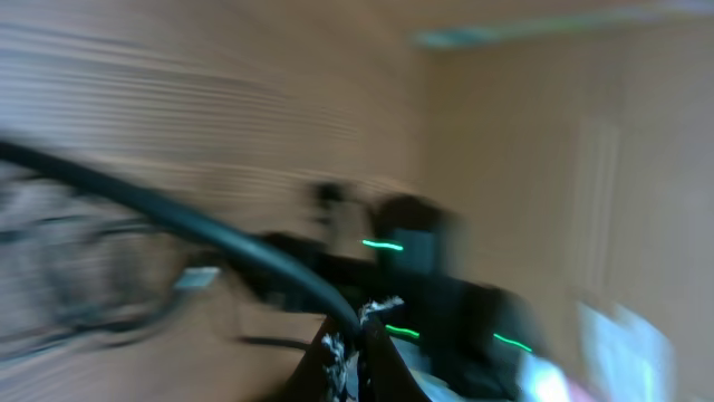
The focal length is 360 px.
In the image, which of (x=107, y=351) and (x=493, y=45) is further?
(x=493, y=45)

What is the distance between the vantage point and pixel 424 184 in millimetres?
1015

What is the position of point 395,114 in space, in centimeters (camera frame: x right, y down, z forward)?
(9.9, -23.2, 96.7)

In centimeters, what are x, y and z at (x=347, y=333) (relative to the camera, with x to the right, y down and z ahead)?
(-0.2, 3.0, 8.3)

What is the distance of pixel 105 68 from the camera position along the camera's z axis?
370 mm

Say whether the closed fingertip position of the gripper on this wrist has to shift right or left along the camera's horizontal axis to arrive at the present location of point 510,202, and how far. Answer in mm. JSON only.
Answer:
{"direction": "right", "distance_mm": 384}

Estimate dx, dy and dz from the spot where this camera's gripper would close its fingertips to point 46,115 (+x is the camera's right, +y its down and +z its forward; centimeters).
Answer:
(-28.6, -11.3, 23.5)

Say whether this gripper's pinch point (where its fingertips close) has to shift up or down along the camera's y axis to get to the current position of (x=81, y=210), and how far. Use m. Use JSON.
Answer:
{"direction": "up", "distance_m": 0.025}

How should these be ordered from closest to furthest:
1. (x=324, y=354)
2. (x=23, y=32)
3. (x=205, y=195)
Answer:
(x=324, y=354) < (x=23, y=32) < (x=205, y=195)

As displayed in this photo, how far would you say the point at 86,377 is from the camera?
1.218 feet

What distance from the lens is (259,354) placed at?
1.921 ft

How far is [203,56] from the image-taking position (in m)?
0.467

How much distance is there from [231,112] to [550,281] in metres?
0.808

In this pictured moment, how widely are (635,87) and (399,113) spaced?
53.2 centimetres

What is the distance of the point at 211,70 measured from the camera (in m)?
0.478

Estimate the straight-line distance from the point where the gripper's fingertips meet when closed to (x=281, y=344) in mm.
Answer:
591

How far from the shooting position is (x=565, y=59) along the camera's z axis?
2.752ft

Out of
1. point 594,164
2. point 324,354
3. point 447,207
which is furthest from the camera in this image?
point 447,207

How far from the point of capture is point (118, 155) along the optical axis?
0.386 meters

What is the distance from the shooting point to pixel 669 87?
29.44 inches

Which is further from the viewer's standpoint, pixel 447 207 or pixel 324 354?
pixel 447 207

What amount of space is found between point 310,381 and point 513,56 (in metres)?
1.002

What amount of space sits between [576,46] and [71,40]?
3.071ft

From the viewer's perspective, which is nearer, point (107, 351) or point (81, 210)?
point (81, 210)

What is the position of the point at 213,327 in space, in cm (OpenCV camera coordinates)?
(-20.2, 17.6, 50.5)

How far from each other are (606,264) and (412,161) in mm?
529

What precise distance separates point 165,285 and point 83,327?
9.1 cm
